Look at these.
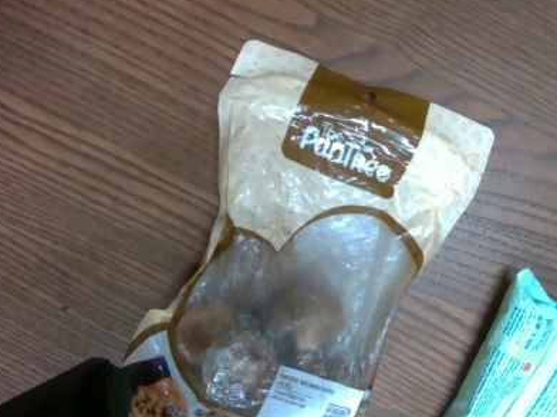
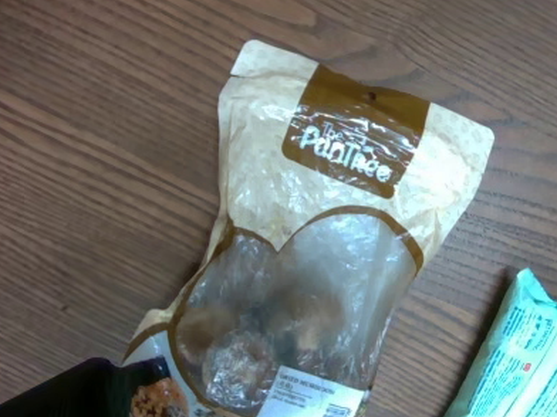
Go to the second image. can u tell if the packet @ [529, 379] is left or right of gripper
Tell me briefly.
I'm going with right.
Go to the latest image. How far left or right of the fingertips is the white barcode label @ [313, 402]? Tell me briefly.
Approximately 1.5 cm to the left.
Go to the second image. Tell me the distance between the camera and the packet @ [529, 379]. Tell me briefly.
Roughly 25.7 cm from the viewpoint.
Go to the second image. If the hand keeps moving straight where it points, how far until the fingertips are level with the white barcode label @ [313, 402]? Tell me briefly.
10.1 cm in the pointing direction.
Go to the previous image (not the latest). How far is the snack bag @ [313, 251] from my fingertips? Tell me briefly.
Looks like 15.2 cm.
